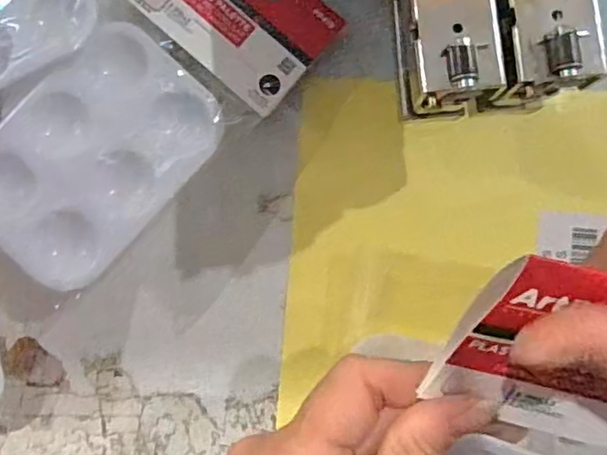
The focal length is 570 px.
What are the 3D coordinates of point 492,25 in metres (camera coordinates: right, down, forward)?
(0.059, -0.064, 0.181)

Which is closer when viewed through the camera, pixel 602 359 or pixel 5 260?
pixel 602 359

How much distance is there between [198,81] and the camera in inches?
10.64

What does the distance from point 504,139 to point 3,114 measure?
24.9 centimetres

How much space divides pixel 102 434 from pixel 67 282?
0.10 meters

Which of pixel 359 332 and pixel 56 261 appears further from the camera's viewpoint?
pixel 359 332

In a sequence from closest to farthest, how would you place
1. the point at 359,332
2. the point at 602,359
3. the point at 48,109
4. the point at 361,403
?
the point at 602,359 → the point at 361,403 → the point at 48,109 → the point at 359,332

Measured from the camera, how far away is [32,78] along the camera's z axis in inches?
10.15

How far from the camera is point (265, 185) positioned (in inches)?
11.81

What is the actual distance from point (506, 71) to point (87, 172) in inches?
7.51

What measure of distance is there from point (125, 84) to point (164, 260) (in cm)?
9.8

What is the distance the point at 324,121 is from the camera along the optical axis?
0.955ft

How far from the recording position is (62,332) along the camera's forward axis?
30.9cm

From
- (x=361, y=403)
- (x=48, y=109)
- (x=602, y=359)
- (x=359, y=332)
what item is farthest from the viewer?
(x=359, y=332)

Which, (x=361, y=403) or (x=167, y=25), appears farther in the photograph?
(x=167, y=25)

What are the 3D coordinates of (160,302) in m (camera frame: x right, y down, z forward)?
(-0.079, 0.040, 0.308)

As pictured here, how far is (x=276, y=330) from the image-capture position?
1.005 ft

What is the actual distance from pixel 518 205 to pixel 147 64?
0.20 meters

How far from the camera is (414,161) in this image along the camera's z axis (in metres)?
0.30

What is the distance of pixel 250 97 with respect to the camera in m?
0.27

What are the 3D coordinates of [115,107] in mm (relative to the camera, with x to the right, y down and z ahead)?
(-93, -59, 265)

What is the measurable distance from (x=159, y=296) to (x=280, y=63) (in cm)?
14.1

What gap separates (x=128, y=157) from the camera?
26.9 centimetres
